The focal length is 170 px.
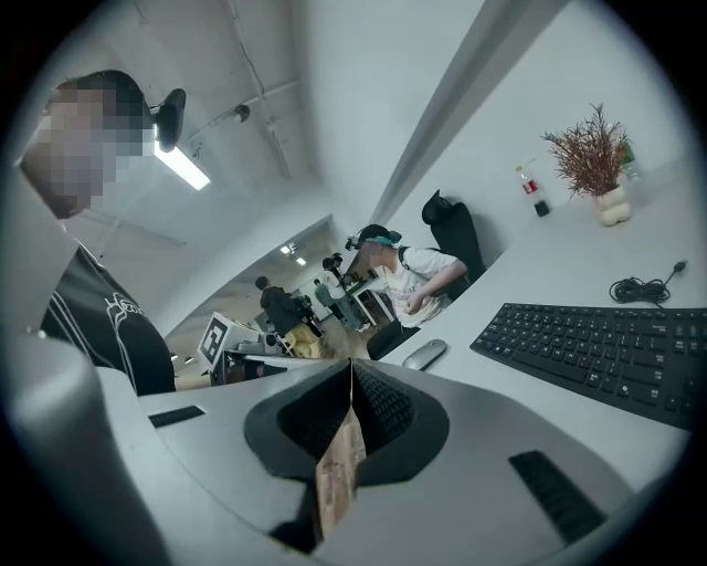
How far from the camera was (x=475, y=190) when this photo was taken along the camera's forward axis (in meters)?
0.77

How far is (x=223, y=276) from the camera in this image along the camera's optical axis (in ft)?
8.10

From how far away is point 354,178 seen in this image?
1703mm

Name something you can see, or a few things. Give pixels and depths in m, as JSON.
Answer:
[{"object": "mouse", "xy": [423, 353], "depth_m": 0.329}]

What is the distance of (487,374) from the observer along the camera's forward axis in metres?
0.20

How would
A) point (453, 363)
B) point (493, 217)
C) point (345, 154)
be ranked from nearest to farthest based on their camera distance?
point (453, 363), point (493, 217), point (345, 154)

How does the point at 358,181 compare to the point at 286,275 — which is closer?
the point at 358,181

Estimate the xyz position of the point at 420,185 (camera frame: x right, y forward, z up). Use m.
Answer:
(0.503, 1.145, 0.722)

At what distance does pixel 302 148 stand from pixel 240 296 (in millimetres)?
3605

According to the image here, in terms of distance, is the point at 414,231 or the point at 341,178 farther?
the point at 341,178

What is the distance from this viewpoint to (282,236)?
2.65m

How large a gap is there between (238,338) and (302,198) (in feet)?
10.01

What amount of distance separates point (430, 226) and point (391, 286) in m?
0.71

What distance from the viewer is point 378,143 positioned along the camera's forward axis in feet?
3.35

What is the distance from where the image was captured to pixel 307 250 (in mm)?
4250

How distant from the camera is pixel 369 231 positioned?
0.95 m

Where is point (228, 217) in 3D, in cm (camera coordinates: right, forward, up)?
(-230.7, 251.3, 112.0)

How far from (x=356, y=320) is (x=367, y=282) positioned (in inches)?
31.68
